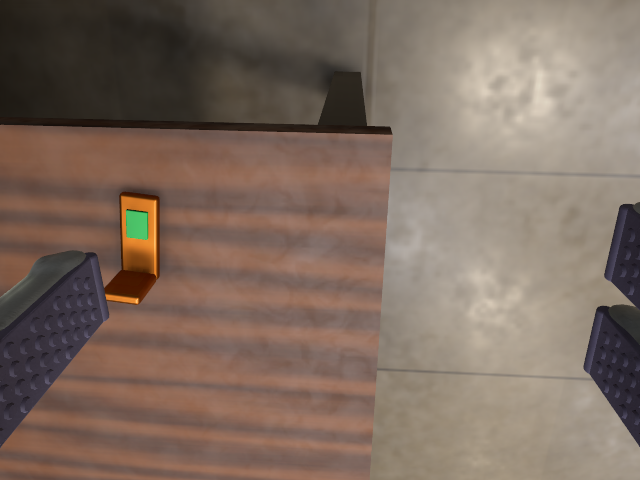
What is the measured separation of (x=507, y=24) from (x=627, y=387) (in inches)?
48.10

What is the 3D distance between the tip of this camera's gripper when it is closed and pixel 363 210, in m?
0.409

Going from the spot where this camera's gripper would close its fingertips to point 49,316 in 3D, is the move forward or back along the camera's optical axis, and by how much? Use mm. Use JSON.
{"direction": "back", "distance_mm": 21}

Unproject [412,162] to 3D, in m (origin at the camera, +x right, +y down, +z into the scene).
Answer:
(0.227, -0.190, 1.305)

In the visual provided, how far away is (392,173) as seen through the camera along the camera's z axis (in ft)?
4.327

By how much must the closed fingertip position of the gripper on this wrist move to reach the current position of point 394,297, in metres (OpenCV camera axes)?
(0.197, 0.145, 1.325)

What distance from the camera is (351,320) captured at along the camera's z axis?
1.924 ft

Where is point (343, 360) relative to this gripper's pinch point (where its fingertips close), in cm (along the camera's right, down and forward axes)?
(2.1, 12.6, 47.8)

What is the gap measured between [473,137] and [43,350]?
126.8 centimetres

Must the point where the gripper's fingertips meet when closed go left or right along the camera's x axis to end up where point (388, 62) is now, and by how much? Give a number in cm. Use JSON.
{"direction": "right", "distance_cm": 15.0}

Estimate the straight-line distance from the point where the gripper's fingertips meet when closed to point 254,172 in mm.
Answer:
410

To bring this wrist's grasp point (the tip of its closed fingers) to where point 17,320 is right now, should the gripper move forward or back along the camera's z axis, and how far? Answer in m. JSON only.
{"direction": "back", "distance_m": 0.029}

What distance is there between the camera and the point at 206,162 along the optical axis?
0.525m

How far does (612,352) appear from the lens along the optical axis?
0.394ft

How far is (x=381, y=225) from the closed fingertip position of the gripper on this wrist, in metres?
0.415

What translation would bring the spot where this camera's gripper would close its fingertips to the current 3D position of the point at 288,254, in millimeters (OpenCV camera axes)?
(-39, 4, 430)

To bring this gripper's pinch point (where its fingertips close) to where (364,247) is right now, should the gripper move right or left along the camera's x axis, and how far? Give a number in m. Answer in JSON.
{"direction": "right", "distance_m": 0.040}

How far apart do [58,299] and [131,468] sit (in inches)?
26.58

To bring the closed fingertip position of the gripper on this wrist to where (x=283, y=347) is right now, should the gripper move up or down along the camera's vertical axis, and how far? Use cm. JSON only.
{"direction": "down", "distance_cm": 11.1}

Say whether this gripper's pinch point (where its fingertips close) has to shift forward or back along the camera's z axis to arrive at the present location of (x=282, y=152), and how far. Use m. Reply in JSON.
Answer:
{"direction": "forward", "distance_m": 0.387}
